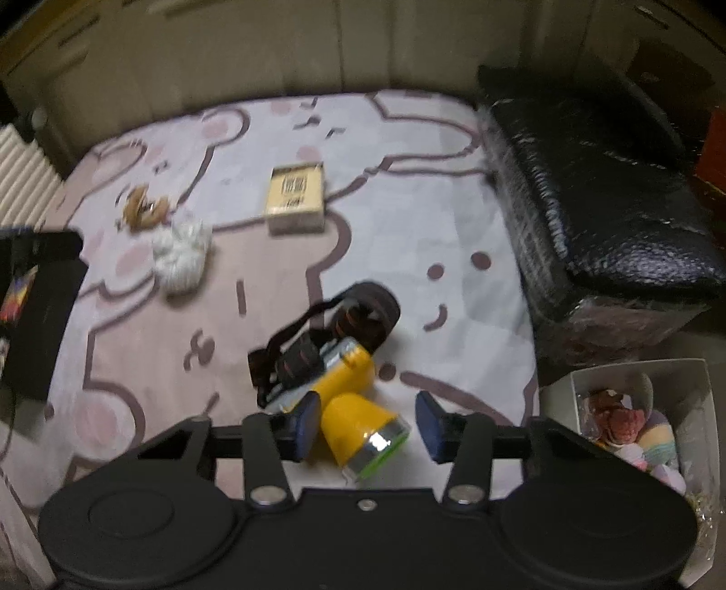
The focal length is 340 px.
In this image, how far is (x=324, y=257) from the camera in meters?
0.29

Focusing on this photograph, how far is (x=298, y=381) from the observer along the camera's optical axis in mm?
194

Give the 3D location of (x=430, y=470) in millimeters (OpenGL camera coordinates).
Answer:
(41, -105, -212)

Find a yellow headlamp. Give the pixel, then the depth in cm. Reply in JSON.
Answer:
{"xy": [351, 404], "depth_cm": 18.6}

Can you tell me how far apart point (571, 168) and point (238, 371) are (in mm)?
328

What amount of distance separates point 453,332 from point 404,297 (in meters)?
0.05

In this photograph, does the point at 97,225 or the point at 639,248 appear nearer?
the point at 639,248

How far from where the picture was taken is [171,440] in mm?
74

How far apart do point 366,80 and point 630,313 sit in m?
0.45

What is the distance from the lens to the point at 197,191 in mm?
334

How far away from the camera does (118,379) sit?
0.778ft

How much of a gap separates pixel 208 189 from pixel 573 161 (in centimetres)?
37.8

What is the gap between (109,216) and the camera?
33.2 centimetres

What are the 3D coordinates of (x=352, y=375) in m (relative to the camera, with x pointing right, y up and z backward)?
(-0.011, -0.035, -0.198)

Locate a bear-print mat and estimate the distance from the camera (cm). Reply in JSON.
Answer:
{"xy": [409, 218], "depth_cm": 30.7}

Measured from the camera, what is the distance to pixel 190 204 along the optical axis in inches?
12.80

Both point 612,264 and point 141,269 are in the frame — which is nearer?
point 612,264

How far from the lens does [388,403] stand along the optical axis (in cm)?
23.4

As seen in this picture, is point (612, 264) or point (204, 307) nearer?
point (612, 264)
